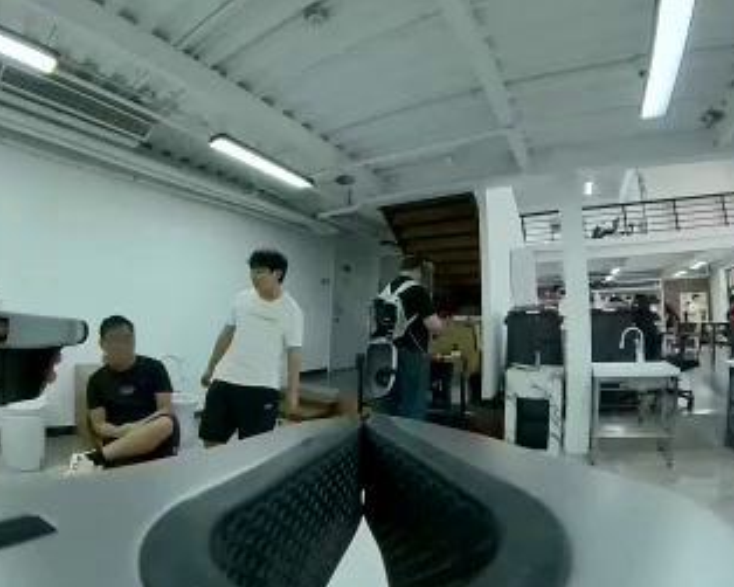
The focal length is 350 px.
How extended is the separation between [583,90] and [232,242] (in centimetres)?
382.0

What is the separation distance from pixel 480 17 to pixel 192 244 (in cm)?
338.5

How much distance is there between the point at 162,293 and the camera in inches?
129.19

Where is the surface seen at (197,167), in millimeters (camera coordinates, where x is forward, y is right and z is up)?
(3522, -1900, 1368)

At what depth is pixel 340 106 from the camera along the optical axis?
8.322ft

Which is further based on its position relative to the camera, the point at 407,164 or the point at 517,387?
the point at 407,164

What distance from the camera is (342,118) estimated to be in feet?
8.85

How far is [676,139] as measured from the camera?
240.2 cm

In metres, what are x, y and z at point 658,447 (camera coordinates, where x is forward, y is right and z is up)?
(2.523, 2.538, -1.444)

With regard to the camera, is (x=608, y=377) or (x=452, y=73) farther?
(x=608, y=377)

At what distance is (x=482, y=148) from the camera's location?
10.372 feet

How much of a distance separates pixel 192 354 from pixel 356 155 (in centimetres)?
273.0

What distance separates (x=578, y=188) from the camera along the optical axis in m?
2.92

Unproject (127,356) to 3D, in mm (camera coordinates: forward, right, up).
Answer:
(1775, -1342, -389)

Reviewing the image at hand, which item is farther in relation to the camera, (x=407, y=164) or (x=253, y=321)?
(x=407, y=164)

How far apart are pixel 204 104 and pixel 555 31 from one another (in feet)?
8.38

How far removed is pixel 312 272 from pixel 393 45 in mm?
3625

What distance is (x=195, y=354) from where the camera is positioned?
3.60 metres

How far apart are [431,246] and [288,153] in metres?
2.32

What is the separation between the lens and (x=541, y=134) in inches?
109.89

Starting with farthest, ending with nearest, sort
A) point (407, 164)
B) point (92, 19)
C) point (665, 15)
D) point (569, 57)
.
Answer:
point (407, 164)
point (569, 57)
point (92, 19)
point (665, 15)

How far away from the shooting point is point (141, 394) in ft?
5.86

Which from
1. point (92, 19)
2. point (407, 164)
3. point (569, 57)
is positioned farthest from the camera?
point (407, 164)
